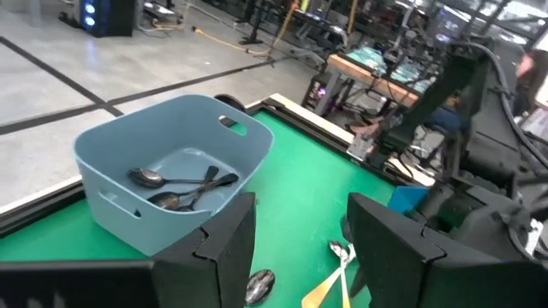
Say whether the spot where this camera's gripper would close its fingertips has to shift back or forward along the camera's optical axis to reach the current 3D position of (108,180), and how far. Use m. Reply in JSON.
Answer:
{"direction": "forward", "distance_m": 0.178}

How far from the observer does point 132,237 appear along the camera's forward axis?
334 mm

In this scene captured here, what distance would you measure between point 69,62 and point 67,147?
1105 millimetres

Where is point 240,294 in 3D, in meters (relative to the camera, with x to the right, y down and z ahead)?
(-0.011, 0.040, 0.081)

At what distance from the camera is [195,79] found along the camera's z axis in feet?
9.01

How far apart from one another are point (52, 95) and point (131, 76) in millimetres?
664

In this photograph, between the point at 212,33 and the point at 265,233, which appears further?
the point at 212,33

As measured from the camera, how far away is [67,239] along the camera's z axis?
337 mm

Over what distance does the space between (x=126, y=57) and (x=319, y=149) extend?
258.3 cm

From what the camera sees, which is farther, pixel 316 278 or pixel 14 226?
pixel 316 278

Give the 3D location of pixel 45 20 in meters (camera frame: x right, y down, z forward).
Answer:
(-2.206, -1.296, 2.621)

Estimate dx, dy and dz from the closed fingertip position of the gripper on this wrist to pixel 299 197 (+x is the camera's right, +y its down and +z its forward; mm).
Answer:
(35, 64, 457)

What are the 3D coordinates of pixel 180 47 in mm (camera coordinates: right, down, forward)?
(-1159, -1309, 3308)

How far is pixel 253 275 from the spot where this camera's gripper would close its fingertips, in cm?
30.2

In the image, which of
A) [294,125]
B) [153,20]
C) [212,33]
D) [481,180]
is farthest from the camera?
[212,33]

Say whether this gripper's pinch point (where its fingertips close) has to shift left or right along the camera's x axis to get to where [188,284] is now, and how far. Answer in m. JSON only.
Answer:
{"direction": "left", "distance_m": 0.025}

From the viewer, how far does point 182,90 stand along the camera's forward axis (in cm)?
248.4

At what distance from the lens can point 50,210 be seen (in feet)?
1.16

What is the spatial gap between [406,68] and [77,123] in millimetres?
2456

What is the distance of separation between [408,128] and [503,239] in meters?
0.44

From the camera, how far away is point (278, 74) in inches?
148.09

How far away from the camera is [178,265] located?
0.04 m

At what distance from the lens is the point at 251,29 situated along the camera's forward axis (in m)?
5.01

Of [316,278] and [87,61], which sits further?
[87,61]

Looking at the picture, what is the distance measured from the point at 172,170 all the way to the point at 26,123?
1.62m

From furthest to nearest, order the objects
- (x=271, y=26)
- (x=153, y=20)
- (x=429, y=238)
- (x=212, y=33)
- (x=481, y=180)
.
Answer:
(x=271, y=26) → (x=212, y=33) → (x=153, y=20) → (x=481, y=180) → (x=429, y=238)

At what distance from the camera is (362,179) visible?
28.10 inches
